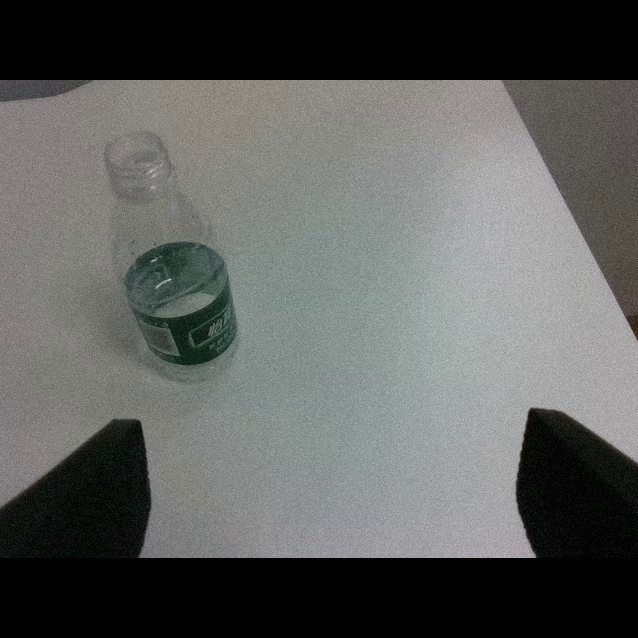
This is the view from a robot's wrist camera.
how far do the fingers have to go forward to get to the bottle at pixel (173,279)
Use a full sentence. The approach-axis offset between the TCP and the bottle at pixel (173,279) is 0.208 m.
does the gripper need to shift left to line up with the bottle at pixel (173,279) yes
